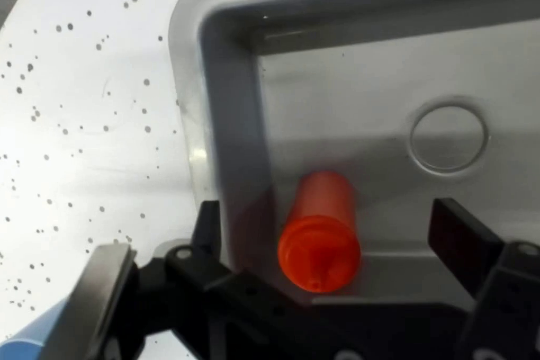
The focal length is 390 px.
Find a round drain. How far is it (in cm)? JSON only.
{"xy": [450, 135], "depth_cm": 21.0}
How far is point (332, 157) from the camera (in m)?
0.228
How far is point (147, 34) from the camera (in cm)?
16.8
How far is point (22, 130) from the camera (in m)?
0.199
